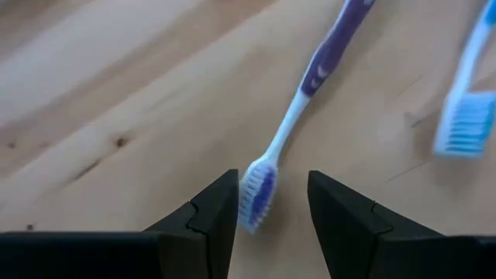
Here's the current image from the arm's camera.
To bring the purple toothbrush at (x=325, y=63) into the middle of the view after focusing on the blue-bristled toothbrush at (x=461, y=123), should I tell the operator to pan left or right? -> left
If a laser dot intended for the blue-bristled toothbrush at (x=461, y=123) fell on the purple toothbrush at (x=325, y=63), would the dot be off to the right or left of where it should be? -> left
